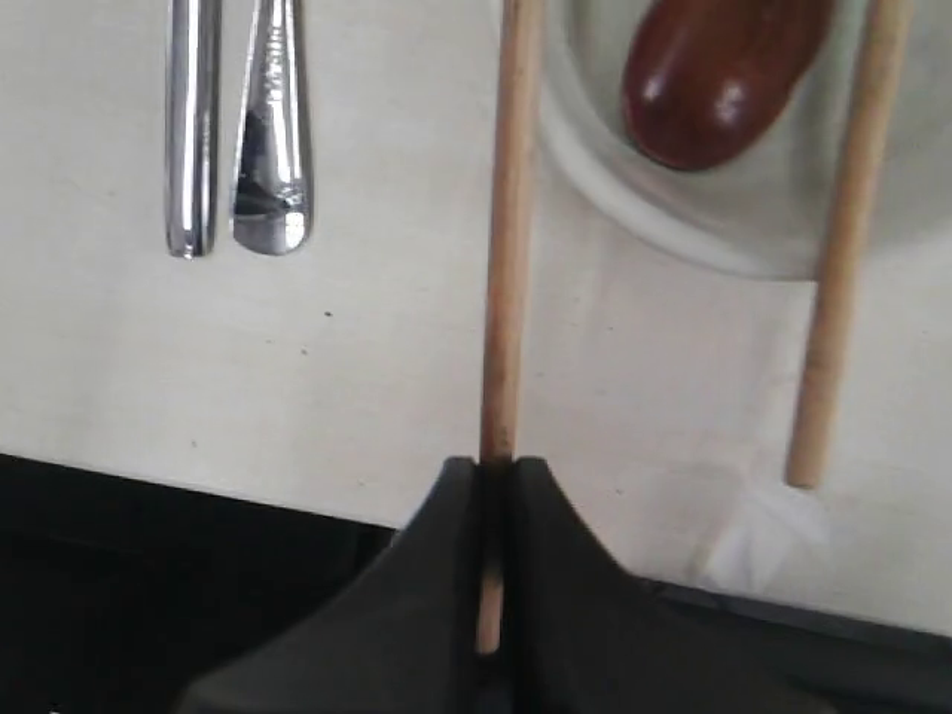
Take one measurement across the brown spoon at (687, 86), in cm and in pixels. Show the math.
True size ≈ 4.0 cm
Edges: (622, 86), (795, 86)
Size in pixels = 795 − 622 = 173 px
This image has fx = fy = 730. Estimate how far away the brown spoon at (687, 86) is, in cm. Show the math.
Depth = focal length × true size / size in pixels = 730 × 4.0 / 173 = 16.9 cm
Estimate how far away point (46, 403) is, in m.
0.202
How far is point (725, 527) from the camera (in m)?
0.216
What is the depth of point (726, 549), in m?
0.217
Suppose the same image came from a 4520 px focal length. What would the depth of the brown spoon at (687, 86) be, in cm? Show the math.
Depth = focal length × true size / size in pixels = 4520 × 4.0 / 173 = 104.5 cm
